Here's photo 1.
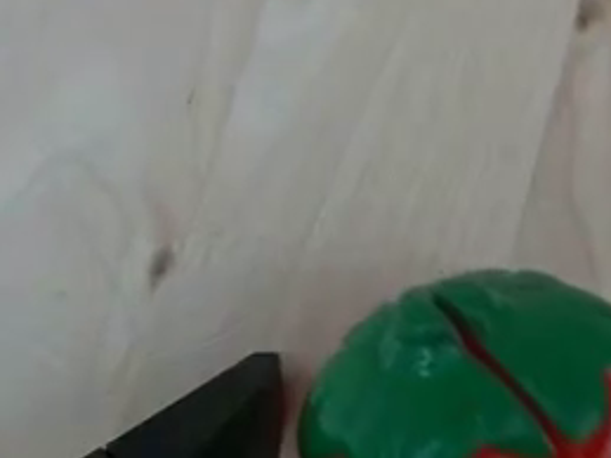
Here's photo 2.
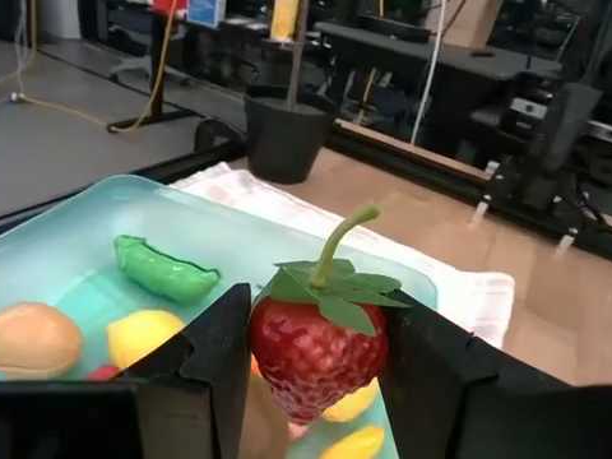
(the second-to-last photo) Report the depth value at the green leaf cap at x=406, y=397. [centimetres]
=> 8 cm.
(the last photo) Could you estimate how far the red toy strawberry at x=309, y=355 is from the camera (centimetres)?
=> 8 cm.
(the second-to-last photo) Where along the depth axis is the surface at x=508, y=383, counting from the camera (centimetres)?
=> 8 cm.
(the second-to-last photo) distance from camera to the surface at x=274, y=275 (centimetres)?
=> 11 cm.
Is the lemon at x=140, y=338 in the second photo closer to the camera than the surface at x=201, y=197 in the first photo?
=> Nope.
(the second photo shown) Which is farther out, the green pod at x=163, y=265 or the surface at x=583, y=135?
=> The surface at x=583, y=135.
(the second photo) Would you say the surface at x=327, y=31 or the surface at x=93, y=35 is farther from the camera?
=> The surface at x=93, y=35.
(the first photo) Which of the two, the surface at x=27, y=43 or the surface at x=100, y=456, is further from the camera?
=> The surface at x=27, y=43.
